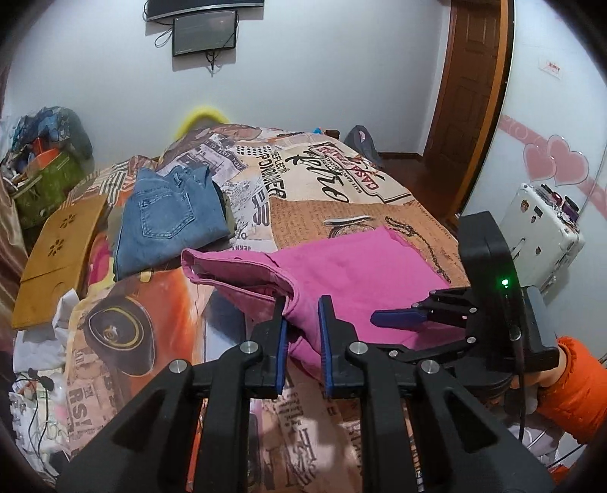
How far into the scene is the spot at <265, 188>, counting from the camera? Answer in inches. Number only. 18.9
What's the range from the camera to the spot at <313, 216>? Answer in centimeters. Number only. 44.5
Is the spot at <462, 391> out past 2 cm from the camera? yes
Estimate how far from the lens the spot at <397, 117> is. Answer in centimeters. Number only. 182.4
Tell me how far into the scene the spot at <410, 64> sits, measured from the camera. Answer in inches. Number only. 57.1
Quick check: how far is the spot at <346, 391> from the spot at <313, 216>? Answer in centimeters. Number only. 39.4
